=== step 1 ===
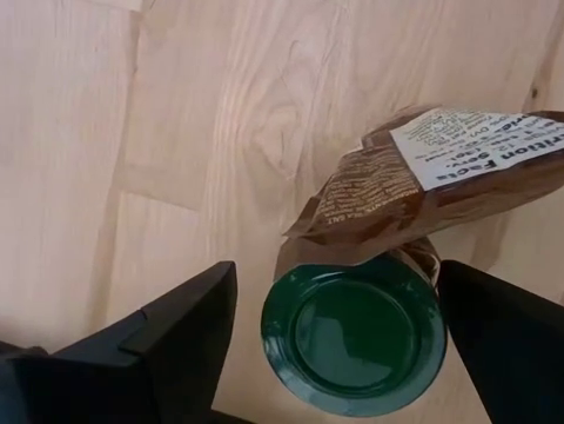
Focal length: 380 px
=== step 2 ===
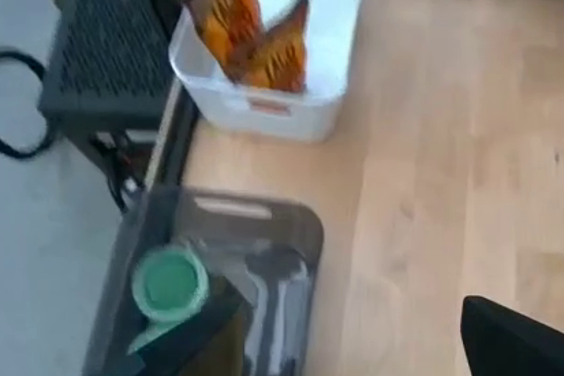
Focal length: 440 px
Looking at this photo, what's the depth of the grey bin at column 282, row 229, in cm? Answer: ~34.1 cm
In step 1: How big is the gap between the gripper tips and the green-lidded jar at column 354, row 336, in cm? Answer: ~2.4 cm
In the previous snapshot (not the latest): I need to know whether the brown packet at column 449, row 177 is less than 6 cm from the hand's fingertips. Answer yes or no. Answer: yes
